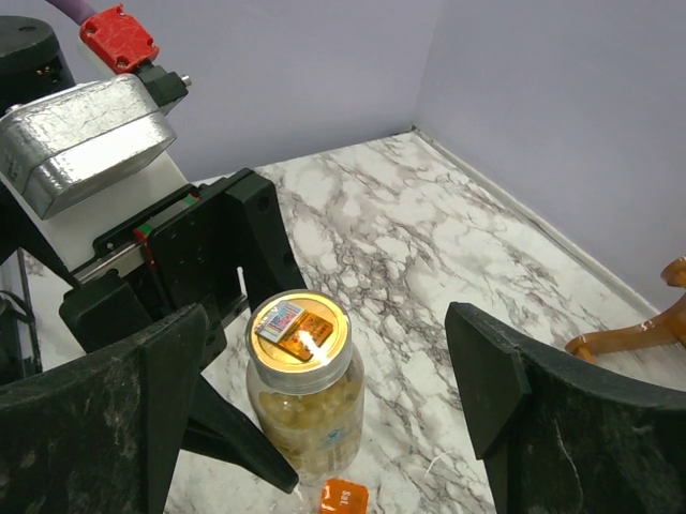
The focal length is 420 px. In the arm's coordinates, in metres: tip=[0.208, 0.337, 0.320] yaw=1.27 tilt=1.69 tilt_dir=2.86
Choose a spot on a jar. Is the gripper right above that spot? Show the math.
Jar: pixel (306, 369)
Where the gripper would land: (323, 327)
Error right in the image ~ -0.005 m
Error up in the image ~ -0.017 m
Image right, in the arm's axes = (cos(yaw), sin(yaw)) = (cos(1.27), sin(1.27)) = (0.296, 0.955)
Image up, in the arm's axes = (-sin(yaw), cos(yaw)) = (-0.955, 0.296)
Move = error right * image right + error up * image up = -0.005 * (0.296, 0.955) + (-0.017) * (-0.955, 0.296) = (0.015, -0.010) m
New position = tip + move = (0.208, 0.337) + (0.015, -0.010) = (0.223, 0.327) m
Distance to move = sqrt(0.015**2 + (-0.010)**2) = 0.018 m
Lined up (within 0.02 m)? 0.018 < 0.02, so yes
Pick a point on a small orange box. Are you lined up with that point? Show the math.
Small orange box: pixel (344, 497)
Where the gripper would land: (323, 327)
Error right in the image ~ 0.043 m
Error up in the image ~ 0.024 m (measured in the arm's xy plane; from this camera angle, the point appears below the landing spot)
Image right, in the arm's axes = (cos(yaw), sin(yaw)) = (cos(1.27), sin(1.27)) = (0.296, 0.955)
Image up, in the arm's axes = (-sin(yaw), cos(yaw)) = (-0.955, 0.296)
Move = error right * image right + error up * image up = 0.043 * (0.296, 0.955) + 0.024 * (-0.955, 0.296) = (-0.010, 0.048) m
New position = tip + move = (0.208, 0.337) + (-0.010, 0.048) = (0.198, 0.385) m
Distance to move = sqrt((-0.010)**2 + 0.048**2) = 0.049 m
Lined up (within 0.02 m)? 0.049 >= 0.02, so no
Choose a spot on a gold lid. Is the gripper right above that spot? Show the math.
Gold lid: pixel (282, 369)
Where the gripper would land: (323, 327)
Error right in the image ~ -0.014 m
Error up in the image ~ -0.017 m
Image right, in the arm's axes = (cos(yaw), sin(yaw)) = (cos(1.27), sin(1.27)) = (0.296, 0.955)
Image up, in the arm's axes = (-sin(yaw), cos(yaw)) = (-0.955, 0.296)
Move = error right * image right + error up * image up = -0.014 * (0.296, 0.955) + (-0.017) * (-0.955, 0.296) = (0.012, -0.018) m
New position = tip + move = (0.208, 0.337) + (0.012, -0.018) = (0.220, 0.319) m
Distance to move = sqrt(0.012**2 + (-0.018)**2) = 0.022 m
Lined up (within 0.02 m)? 0.022 >= 0.02, so no
